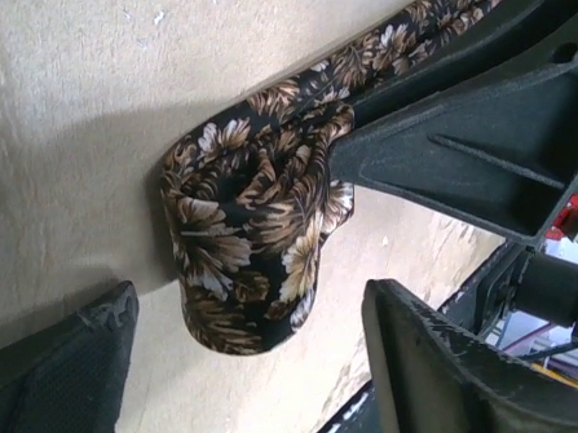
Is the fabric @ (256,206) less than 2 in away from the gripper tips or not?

yes

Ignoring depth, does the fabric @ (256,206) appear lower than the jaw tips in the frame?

no

